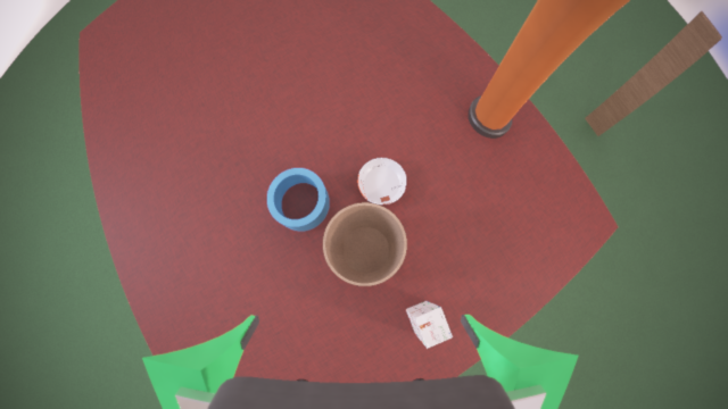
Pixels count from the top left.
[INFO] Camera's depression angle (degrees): 77
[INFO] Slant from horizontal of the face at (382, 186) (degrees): 0
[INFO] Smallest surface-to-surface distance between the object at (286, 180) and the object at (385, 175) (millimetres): 54
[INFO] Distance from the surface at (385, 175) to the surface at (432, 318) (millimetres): 263
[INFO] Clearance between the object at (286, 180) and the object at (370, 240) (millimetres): 37
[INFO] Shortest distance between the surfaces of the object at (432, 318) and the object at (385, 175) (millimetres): 175
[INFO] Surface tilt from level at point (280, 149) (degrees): 0
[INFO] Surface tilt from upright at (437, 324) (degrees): 90
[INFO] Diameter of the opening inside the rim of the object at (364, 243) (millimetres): 108
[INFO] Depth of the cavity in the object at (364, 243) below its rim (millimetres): 97
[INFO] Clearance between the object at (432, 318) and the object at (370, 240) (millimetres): 63
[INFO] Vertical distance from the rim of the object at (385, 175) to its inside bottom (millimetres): 16
